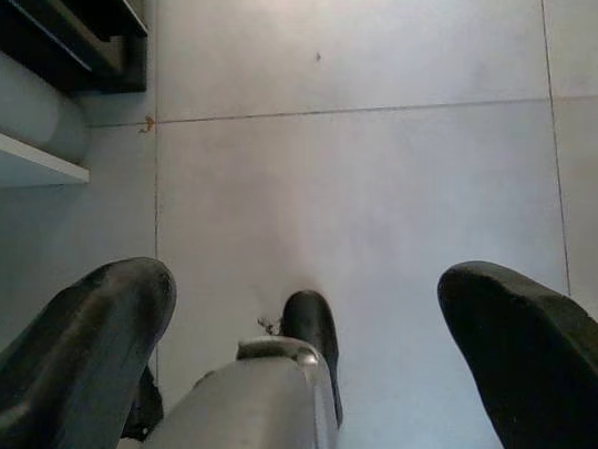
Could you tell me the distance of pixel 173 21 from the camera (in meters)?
0.676

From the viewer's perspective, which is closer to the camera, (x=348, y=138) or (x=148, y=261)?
(x=148, y=261)

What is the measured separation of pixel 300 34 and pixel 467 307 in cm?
64.3

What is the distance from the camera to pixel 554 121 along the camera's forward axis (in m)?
0.644

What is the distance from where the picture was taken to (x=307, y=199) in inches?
25.53

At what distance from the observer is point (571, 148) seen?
64.1 cm

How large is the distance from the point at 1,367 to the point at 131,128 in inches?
26.20

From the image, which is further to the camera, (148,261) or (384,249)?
(384,249)

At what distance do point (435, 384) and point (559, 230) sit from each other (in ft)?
0.889

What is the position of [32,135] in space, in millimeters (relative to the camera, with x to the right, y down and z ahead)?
(-332, -110, 545)

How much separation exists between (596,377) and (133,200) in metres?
0.666

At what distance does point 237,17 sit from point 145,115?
0.664 ft

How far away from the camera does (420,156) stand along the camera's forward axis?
645 millimetres

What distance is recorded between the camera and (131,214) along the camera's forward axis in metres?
0.660

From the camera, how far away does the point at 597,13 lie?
65.3 centimetres

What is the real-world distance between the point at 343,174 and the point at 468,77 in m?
0.225

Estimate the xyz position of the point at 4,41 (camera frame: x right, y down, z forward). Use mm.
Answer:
(-334, -208, 496)

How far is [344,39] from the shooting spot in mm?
661

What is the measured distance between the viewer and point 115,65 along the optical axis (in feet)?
1.957

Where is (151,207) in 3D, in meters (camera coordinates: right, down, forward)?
(-0.220, -0.024, 0.659)
